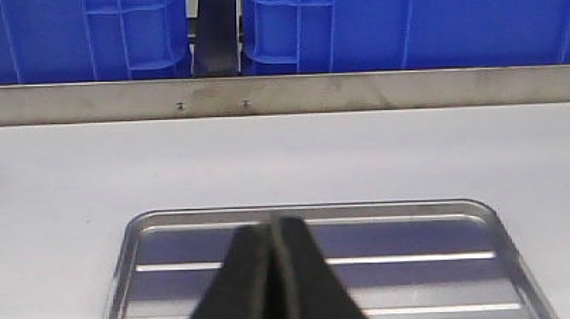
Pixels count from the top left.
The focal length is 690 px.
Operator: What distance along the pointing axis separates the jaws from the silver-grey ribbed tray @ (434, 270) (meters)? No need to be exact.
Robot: 0.25
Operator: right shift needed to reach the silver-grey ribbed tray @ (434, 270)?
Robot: yes
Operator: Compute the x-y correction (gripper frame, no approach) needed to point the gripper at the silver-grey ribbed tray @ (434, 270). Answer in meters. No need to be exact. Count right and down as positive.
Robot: 0.10, 0.18
